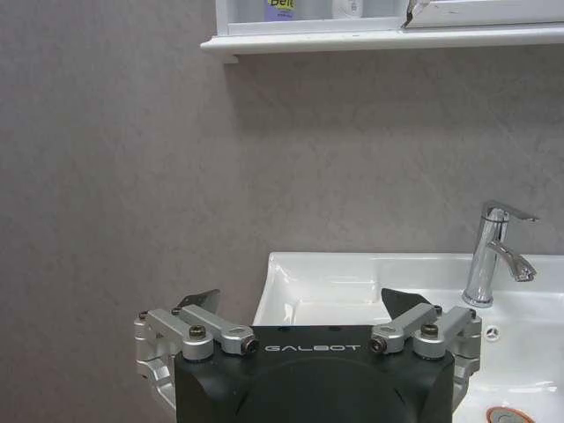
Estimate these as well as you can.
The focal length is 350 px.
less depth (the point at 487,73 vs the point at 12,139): the point at 487,73
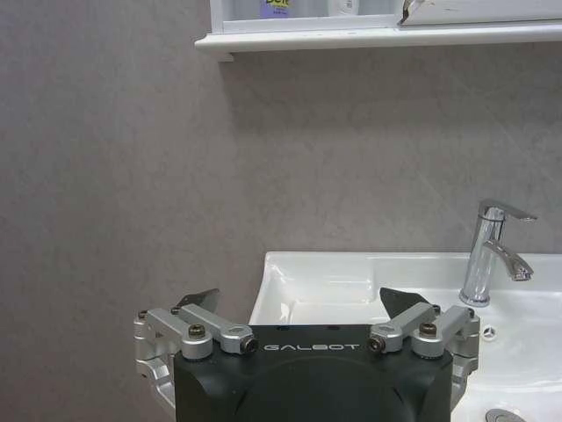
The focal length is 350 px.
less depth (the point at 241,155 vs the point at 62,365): the point at 241,155
